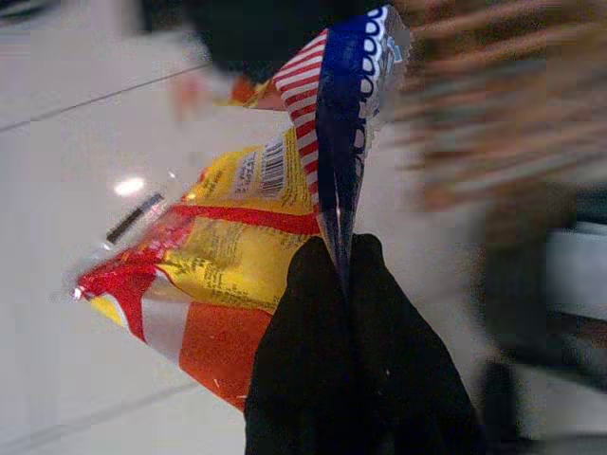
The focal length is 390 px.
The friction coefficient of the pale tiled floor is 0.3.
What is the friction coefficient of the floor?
The floor's friction coefficient is 0.3.
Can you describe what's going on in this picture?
A black gripper is holding up a colorful, crinkled plastic wrapper above a pale, shiny tiled floor. Yellow, red, orange and blue packaging fills the middle of the view. The right side is blurred, with a brown slatted or ridged object and some dark shapes.
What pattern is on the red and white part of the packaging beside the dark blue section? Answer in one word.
Stripes
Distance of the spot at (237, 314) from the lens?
approx. 4.5 inches
